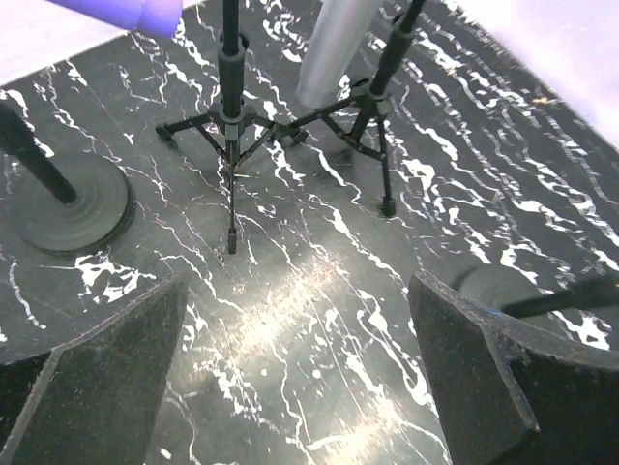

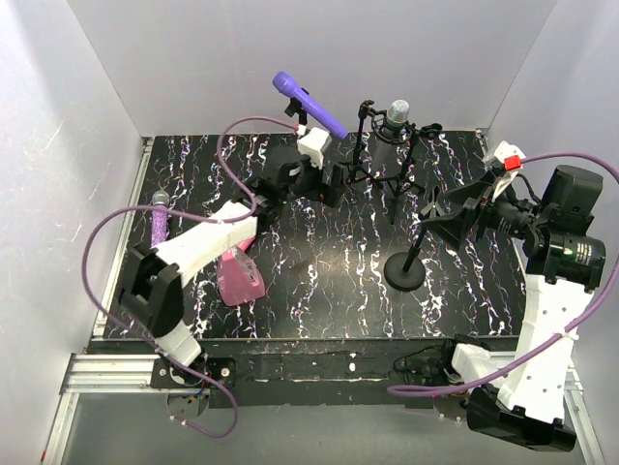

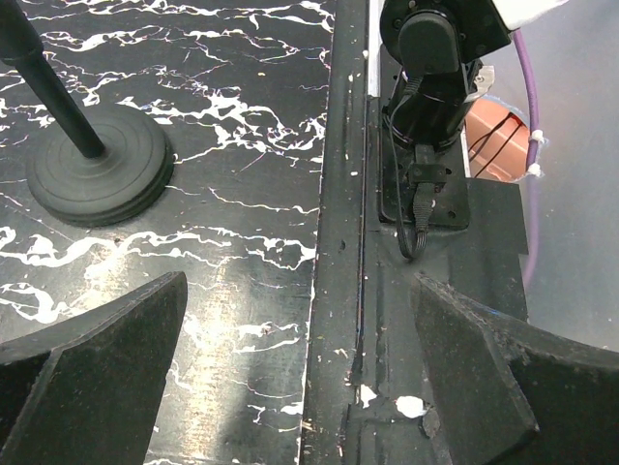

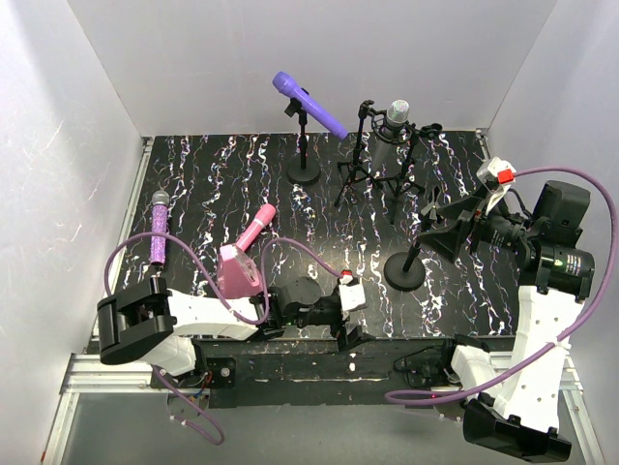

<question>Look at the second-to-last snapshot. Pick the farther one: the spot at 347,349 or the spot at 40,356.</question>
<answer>That's the spot at 347,349.</answer>
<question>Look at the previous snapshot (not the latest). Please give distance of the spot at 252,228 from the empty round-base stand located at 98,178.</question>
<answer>~4.8 inches</answer>
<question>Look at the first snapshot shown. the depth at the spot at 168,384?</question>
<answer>It's roughly 13.0 inches from the lens.</answer>
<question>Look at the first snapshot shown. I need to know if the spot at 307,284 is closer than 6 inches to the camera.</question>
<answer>No.</answer>
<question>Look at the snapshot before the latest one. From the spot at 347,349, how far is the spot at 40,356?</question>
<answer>That's roughly 8.4 inches.</answer>
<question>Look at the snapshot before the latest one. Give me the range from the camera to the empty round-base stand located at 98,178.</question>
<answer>It's roughly 11.0 inches from the lens.</answer>
